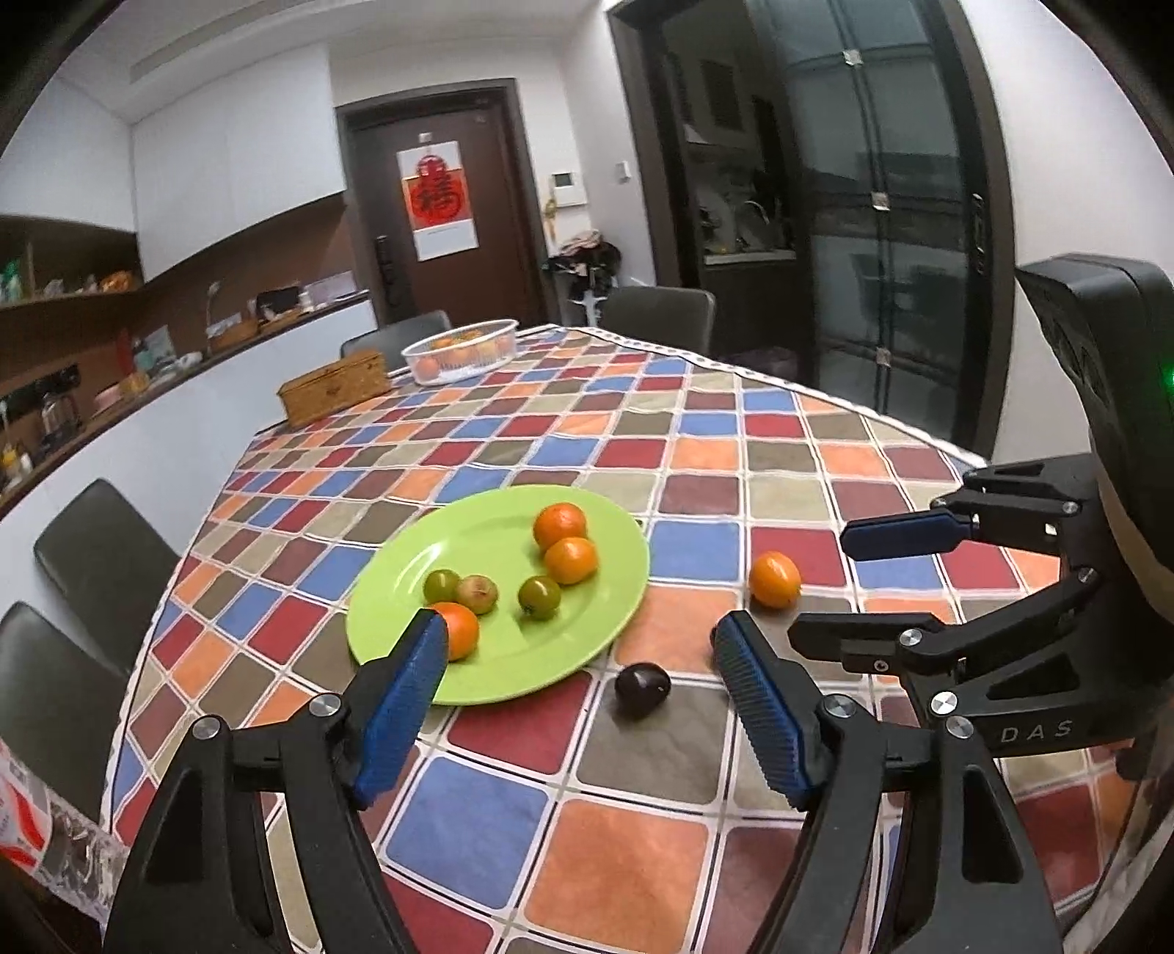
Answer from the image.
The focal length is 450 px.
Input: Looking at the picture, what's the actual width of the orange near column 572, row 558?
Output: My estimate is 35 mm.
Input: What's the range from the camera to the orange near column 572, row 558?
Output: The depth is 292 mm.
Input: For this image, determine the depth of the woven wicker box near column 332, row 389.
Output: Maybe 850 mm.
